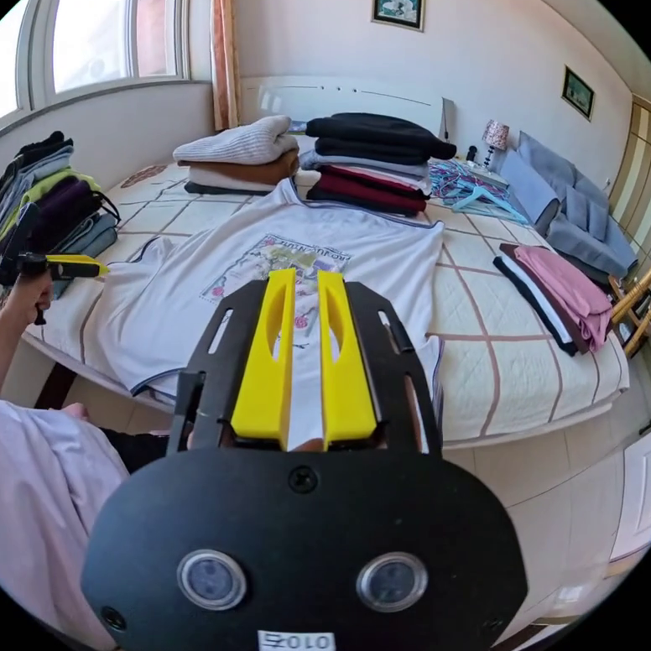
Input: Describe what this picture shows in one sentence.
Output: A gripper with a second one held at the left is in front of a bed where a white shirt is spread out among stacks of folded clothes, with a sofa and a lamp in the background.
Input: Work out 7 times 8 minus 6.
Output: 50
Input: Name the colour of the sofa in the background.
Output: Blue-grey
Input: At what distance from the camera does the point located at (351, 255) appear? In mm, please. Reply in plain English.
Output: It's roughly 452 mm from the lens.
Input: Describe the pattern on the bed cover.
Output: It is cream with a grid of brownish lines forming large squares.
